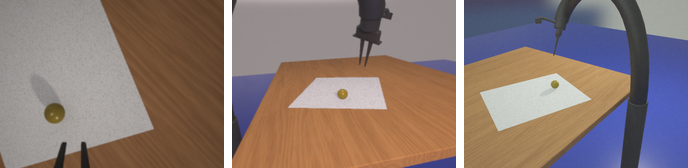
**If I'm looking through this camera, how far away is the ball located at <54, 113>?
(A) 39.2 cm
(B) 19.3 cm
(C) 55.8 cm
(D) 27.5 cm**
(D)

**I want to know how far the point at <67, 100> is from the camera.
(A) 31.4 cm
(B) 17.7 cm**
(A)

**Give me the depth of the point at <59, 20>.
(A) 52.4 cm
(B) 11.7 cm
(C) 19.3 cm
(D) 31.8 cm**
(D)

**How much distance lies between the point at <143, 81> and the ball located at <54, 113>, point to point?
(A) 34.7 cm
(B) 17.6 cm**
(B)

